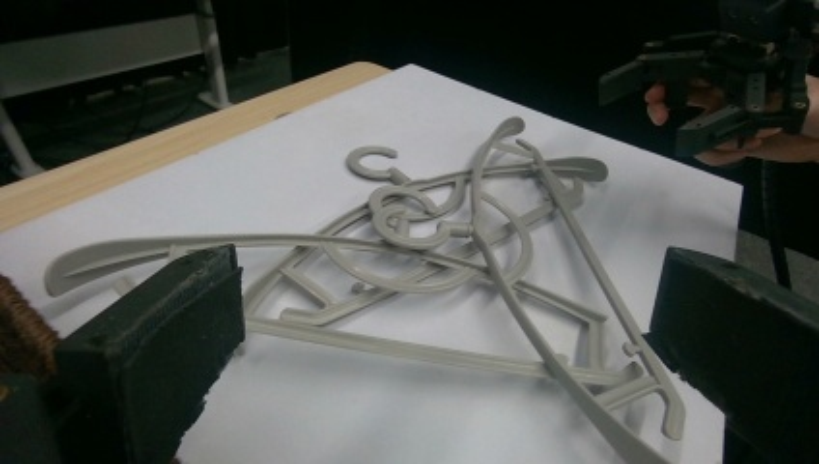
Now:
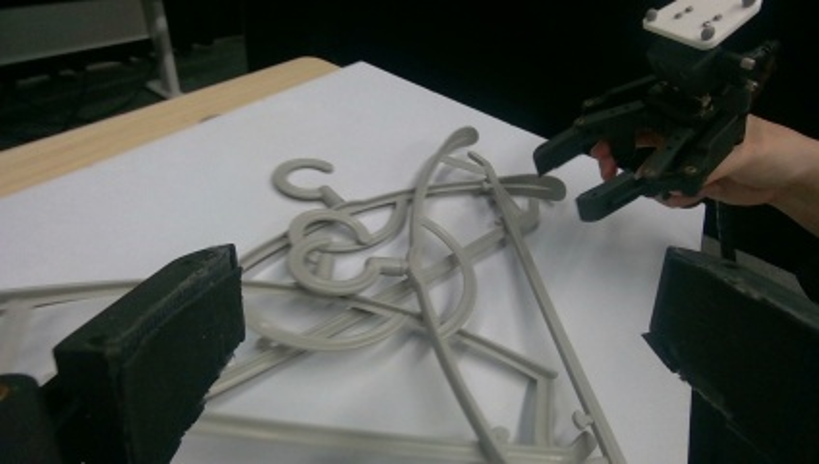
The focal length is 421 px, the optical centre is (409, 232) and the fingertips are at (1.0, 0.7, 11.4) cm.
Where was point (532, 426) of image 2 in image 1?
[587, 357]
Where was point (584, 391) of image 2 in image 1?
[631, 327]
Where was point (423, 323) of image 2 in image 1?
[489, 275]
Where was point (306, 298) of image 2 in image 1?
[389, 254]
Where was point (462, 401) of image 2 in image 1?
[528, 332]
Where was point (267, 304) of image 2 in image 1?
[358, 258]
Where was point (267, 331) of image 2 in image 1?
[363, 276]
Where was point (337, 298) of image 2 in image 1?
[415, 253]
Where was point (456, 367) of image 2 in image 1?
[521, 307]
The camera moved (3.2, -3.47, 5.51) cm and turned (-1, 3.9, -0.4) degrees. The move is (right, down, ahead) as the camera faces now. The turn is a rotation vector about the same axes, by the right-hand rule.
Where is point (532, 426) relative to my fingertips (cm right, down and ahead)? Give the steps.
In image 1: (587, 357)
Lens distortion: small
With the camera's turn undone = (587, 357) rotated by (1, -3.9, 0.4) degrees = (553, 347)
Disparity in y = 347 - 426 = -79 px
Pixels from centre = 347 - 232 = 115 px
Depth = (focal length * move down - pixels from centre * move ahead) / disparity = (421 * (-3.47) - 115 * 5.51) / (-79) = (-1460.87 - 633.65) / (-79) = -2094.52 / (-79) = 26.5 cm
Right of the camera = (x - centre x) * depth / focal length = (532 - 409) * 26.5 / 421 = 7.7 cm
Down from the camera = (y - centre y) * depth / focal length = (426 - 232) * 26.5 / 421 = 12.2 cm
Offset = (right, down, depth) - fingertips = (7.7, 12.2, 26.5) - (1.0, 0.7, 11.4) = (6.7, 11.5, 15.1) cm
Would closing now pinch that exact spot? no
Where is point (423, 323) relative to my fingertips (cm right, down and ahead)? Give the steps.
In image 1: (489, 275)
Lens distortion: small
With the camera's turn undone = (489, 275) rotated by (1, -3.9, 0.4) degrees = (459, 268)
Disparity in y = 268 - 323 = -55 px
Pixels from centre = 268 - 232 = 36 px
Depth = (focal length * move down - pixels from centre * move ahead) / disparity = (421 * (-3.47) - 36 * 5.51) / (-55) = (-1460.87 - 198.36) / (-55) = -1659.23 / (-55) = 30.2 cm
Right of the camera = (x - centre x) * depth / focal length = (423 - 409) * 30.2 / 421 = 1.0 cm
Down from the camera = (y - centre y) * depth / focal length = (323 - 232) * 30.2 / 421 = 6.5 cm
Offset = (right, down, depth) - fingertips = (1.0, 6.5, 30.2) - (1.0, 0.7, 11.4) = (0.0, 5.8, 18.8) cm
Would closing now pinch that exact spot? no
